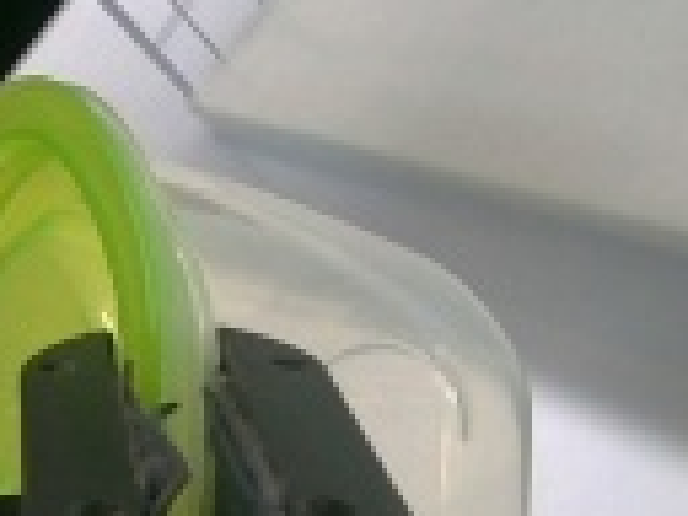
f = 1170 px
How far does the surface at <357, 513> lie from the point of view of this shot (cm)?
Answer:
Roughly 8.0 centimeters from the viewpoint.
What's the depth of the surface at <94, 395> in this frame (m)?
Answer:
The depth is 0.099 meters.
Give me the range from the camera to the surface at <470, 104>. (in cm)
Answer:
It's 32.8 centimeters away.
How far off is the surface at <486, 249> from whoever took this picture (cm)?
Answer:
31.6 centimeters or so.
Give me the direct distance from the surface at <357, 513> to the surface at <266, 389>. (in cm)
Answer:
It's about 2.3 centimeters.
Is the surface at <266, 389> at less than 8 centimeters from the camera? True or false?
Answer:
false
